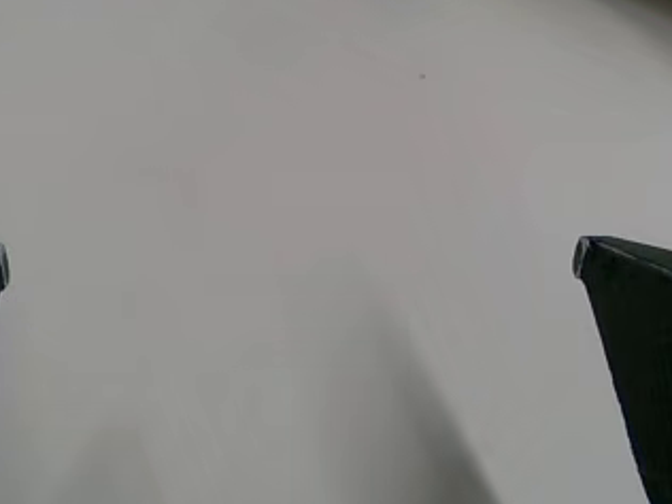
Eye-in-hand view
Could you estimate how far the point at (653, 464) is from the camera, in cm? 9.0 cm
Find the distance between the point at (651, 488) and the camera. (in cm) 9.0 cm
The point at (103, 466) or the point at (343, 332): which one is nearer the camera? The point at (103, 466)
